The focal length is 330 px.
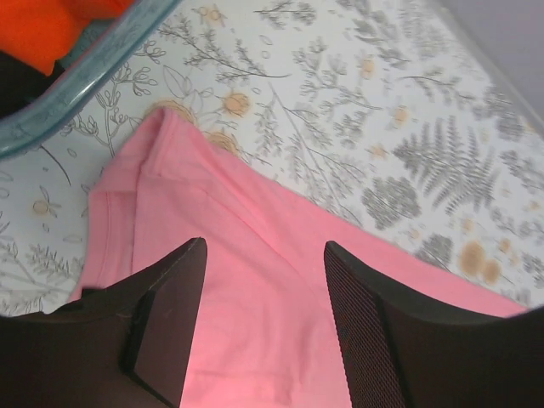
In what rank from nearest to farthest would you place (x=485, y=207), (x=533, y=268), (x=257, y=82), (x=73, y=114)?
(x=73, y=114)
(x=257, y=82)
(x=485, y=207)
(x=533, y=268)

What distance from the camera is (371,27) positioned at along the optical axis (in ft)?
1.00

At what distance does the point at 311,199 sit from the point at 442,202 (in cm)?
16.1

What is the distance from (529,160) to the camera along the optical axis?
40.3cm

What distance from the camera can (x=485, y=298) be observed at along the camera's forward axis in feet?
1.30

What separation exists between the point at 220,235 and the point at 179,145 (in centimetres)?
7.6

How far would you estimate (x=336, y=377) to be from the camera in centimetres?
32.4

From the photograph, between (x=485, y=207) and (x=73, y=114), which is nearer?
(x=73, y=114)

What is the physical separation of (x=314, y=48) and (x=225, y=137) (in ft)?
0.37

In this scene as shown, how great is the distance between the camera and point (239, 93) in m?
0.26

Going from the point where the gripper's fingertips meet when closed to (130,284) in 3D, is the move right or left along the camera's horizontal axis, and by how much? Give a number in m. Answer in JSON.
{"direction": "left", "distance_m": 0.036}

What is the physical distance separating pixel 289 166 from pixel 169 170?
0.10m

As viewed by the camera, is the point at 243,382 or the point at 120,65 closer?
the point at 120,65

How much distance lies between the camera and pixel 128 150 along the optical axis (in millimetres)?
237

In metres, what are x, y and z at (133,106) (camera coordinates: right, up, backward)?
(-0.094, 0.072, -0.237)

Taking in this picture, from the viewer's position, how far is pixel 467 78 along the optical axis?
13.91 inches

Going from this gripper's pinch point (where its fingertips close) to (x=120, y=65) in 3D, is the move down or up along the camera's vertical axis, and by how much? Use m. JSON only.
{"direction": "up", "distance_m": 0.086}

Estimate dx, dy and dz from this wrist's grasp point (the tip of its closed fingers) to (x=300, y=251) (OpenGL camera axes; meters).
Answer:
(0.032, -0.020, -0.142)

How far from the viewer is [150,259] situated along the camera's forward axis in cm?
25.0

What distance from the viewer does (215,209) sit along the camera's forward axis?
0.857 ft

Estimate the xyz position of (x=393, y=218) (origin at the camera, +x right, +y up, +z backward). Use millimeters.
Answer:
(128, -12, -333)

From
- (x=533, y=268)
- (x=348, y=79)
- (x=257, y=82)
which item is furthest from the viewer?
(x=533, y=268)

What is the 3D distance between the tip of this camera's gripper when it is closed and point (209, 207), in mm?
120

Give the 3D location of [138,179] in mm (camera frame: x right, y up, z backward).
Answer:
(-92, 20, -241)

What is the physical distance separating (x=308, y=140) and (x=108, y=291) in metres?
0.23

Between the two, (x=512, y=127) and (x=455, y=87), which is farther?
(x=512, y=127)

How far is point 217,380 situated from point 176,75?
0.25 meters
